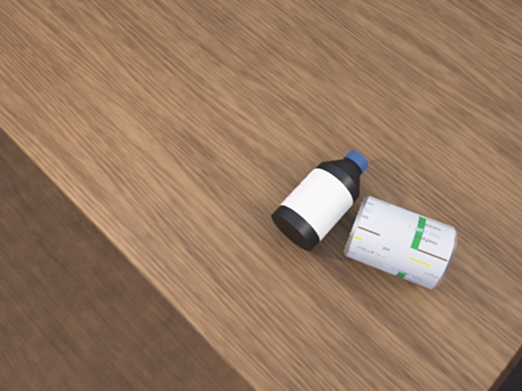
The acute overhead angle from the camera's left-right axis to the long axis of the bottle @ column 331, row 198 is 48 degrees.
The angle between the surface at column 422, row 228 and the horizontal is 18 degrees.
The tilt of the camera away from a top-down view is 22 degrees.
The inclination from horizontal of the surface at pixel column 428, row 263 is 37 degrees.
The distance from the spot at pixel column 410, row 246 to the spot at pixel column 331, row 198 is 0.10 meters.
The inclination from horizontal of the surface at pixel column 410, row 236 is 5 degrees.
